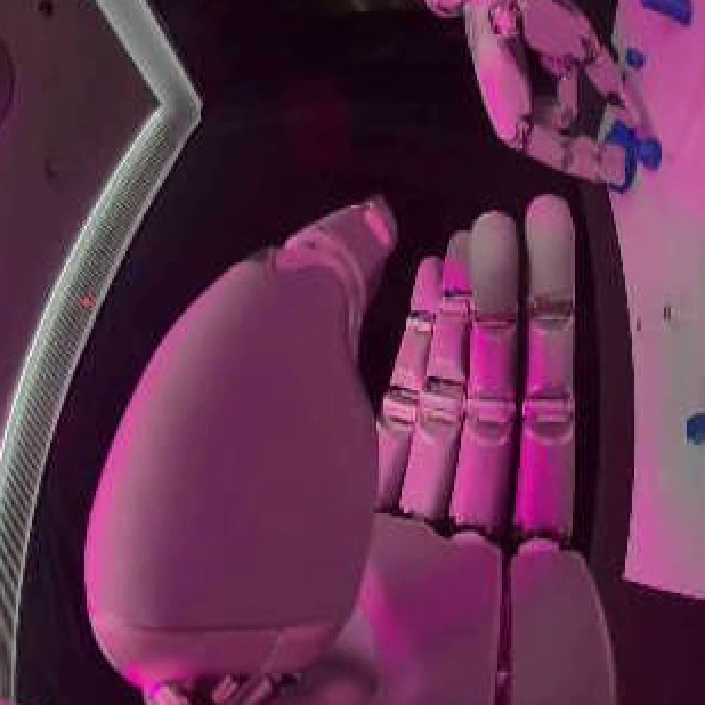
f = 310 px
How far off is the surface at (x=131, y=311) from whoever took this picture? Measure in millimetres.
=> Somewhere near 995 millimetres.
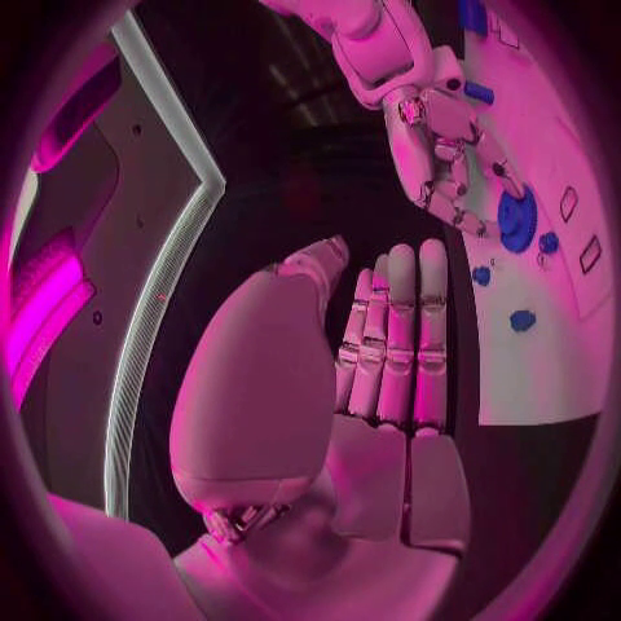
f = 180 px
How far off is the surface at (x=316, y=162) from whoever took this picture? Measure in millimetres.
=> Somewhere near 1126 millimetres.
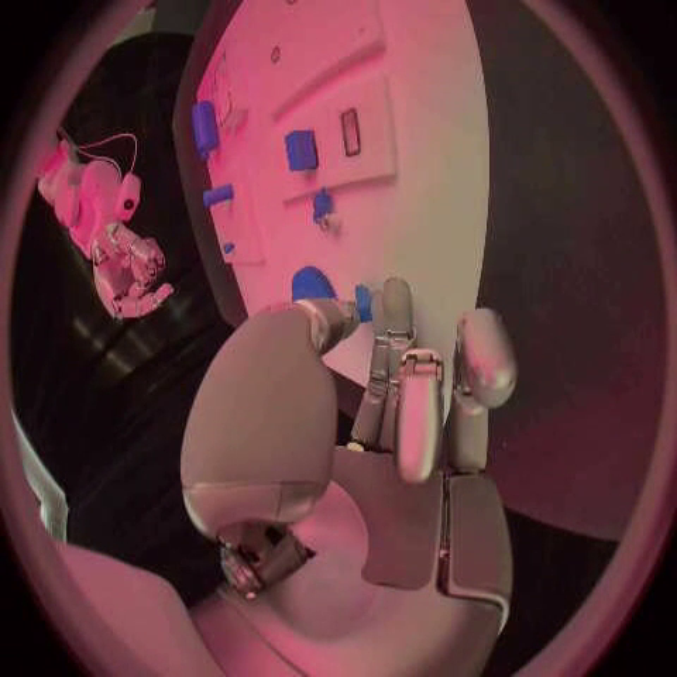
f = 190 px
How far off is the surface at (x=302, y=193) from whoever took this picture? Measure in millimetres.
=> Somewhere near 147 millimetres.
